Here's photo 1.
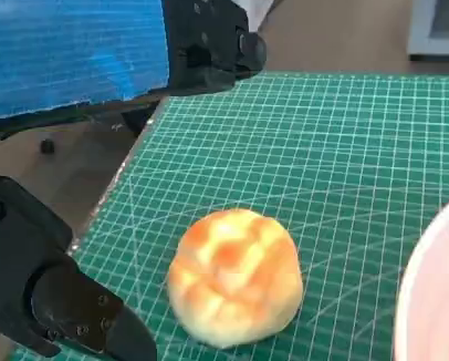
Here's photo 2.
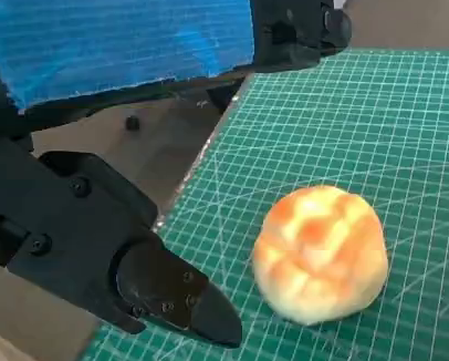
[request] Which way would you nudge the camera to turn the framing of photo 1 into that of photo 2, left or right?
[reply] left
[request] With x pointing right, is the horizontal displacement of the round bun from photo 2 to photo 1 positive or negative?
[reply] negative
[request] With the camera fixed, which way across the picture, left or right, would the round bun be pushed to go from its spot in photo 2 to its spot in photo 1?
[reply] left
